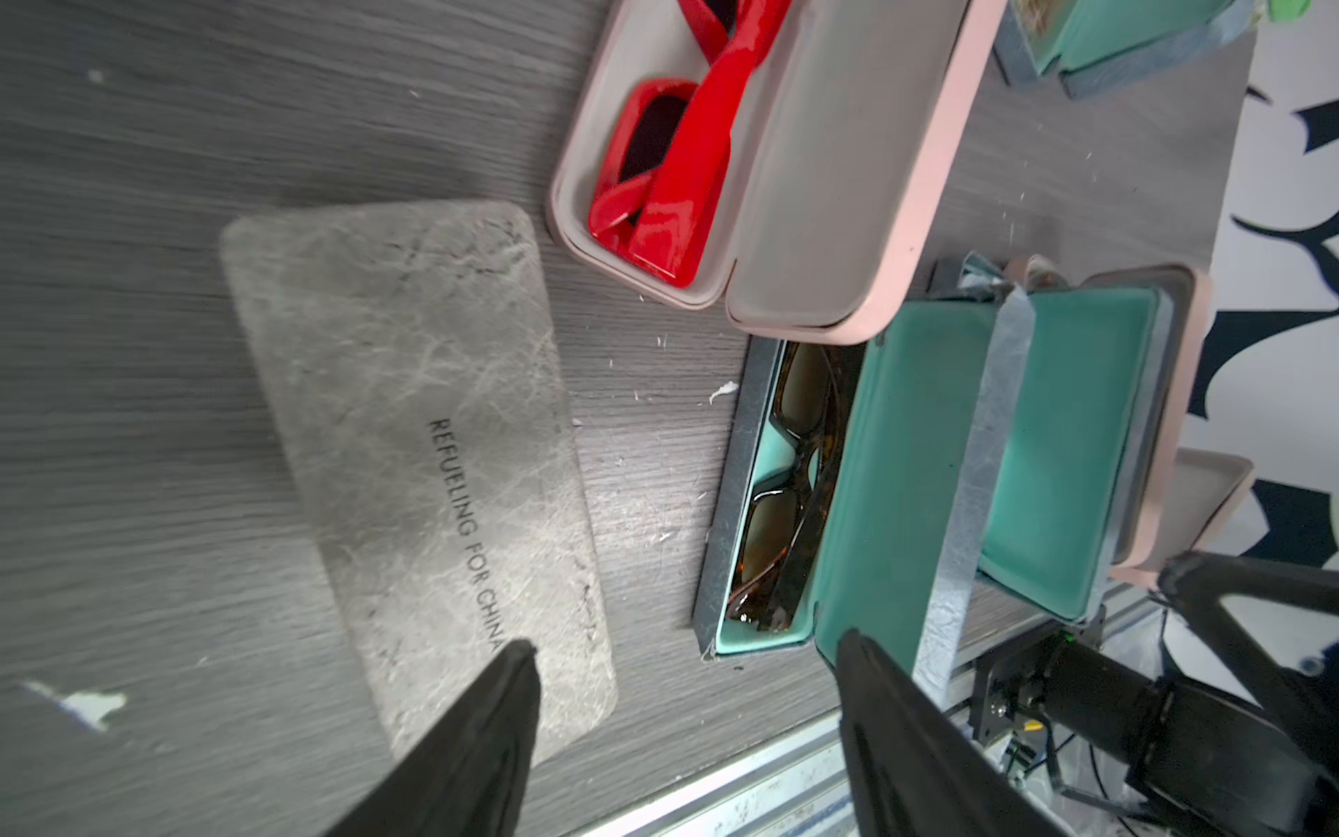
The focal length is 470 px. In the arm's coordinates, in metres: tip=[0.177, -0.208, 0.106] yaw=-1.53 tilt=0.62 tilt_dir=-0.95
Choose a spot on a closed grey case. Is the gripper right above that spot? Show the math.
Closed grey case: pixel (420, 448)
Where the gripper would land: (587, 558)
Offset right in the image ≈ -0.042 m
Offset up in the image ≈ 0.038 m
Image right, in the arm's axes = (cos(yaw), sin(yaw)) = (cos(-1.53), sin(-1.53)) = (0.041, -0.999)
Image up, in the arm's axes = (-sin(yaw), cos(yaw)) = (0.999, 0.041)
Move = offset right × image right + offset up × image up = -0.042 × (0.041, -0.999) + 0.038 × (0.999, 0.041) = (0.036, 0.044) m
Target = tip + move = (0.177, -0.208) + (0.036, 0.044) = (0.213, -0.164) m
Length of the move = √(0.036² + 0.044²) = 0.057 m
Lined up (within 0.02 m)? 0.057 ≥ 0.02, so no
